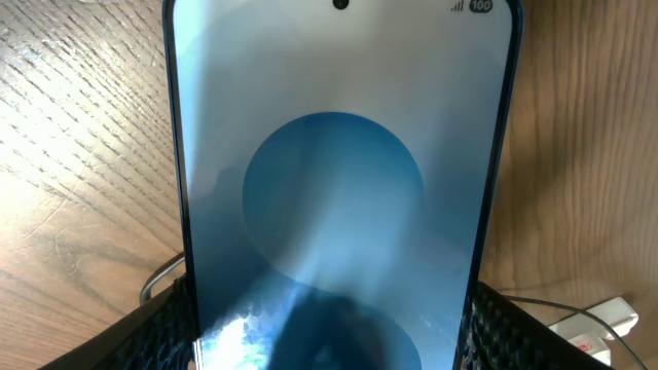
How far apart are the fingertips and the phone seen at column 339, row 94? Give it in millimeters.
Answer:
58 mm in a straight line.
